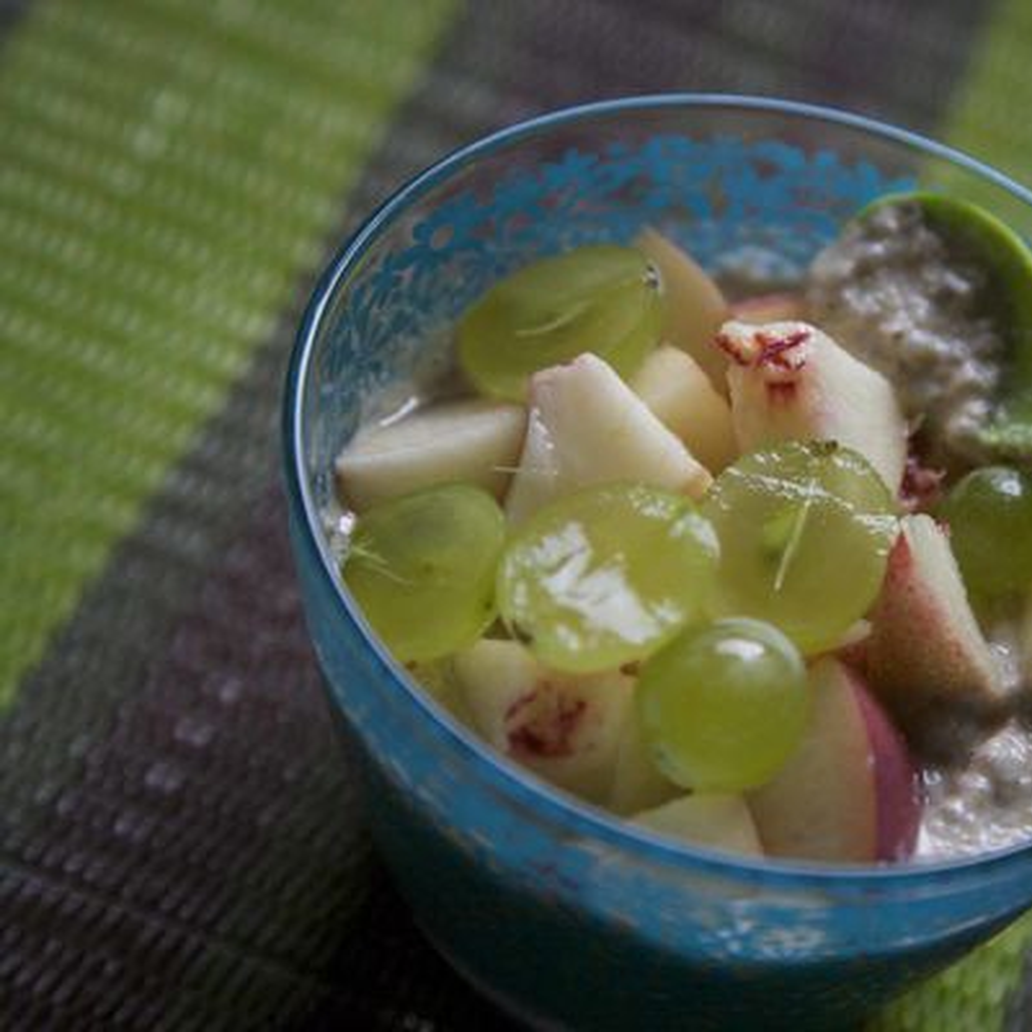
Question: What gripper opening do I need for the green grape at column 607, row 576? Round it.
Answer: 2 centimetres

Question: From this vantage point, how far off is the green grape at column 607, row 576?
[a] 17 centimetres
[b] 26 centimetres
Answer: b

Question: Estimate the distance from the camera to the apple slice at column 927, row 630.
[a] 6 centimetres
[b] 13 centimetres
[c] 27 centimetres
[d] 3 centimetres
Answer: c

